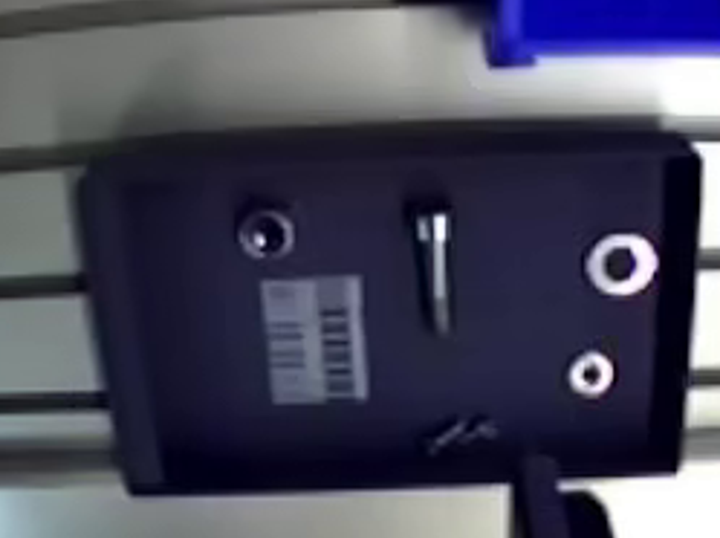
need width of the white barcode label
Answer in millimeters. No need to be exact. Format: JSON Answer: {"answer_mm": 35}
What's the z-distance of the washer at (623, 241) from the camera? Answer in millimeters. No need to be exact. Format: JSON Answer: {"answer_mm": 390}
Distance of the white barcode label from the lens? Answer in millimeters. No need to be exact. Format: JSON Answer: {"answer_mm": 401}
